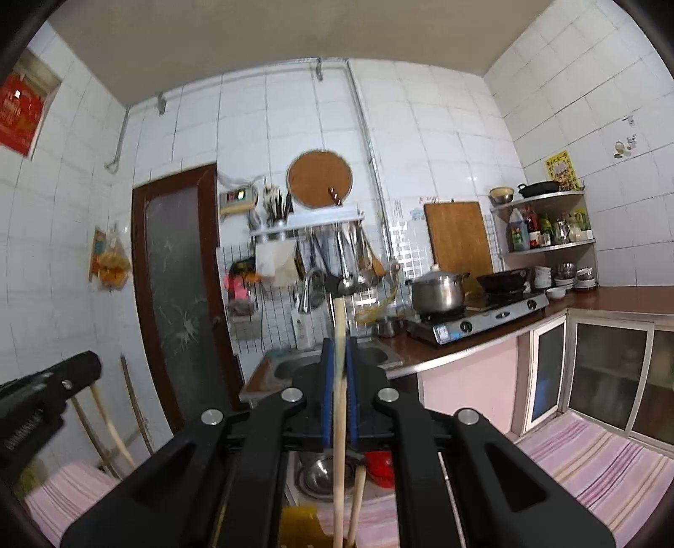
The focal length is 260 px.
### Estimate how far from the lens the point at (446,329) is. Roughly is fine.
0.9 m

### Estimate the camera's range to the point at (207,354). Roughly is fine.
1.3 m

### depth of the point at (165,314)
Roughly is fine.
1.3 m

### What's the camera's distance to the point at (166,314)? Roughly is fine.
1.3 m

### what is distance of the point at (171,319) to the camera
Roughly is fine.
1.3 m

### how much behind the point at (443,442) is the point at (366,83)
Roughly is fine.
1.4 m

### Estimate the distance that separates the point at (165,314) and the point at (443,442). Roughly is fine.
1.7 m

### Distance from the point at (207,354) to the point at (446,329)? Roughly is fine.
1.3 m

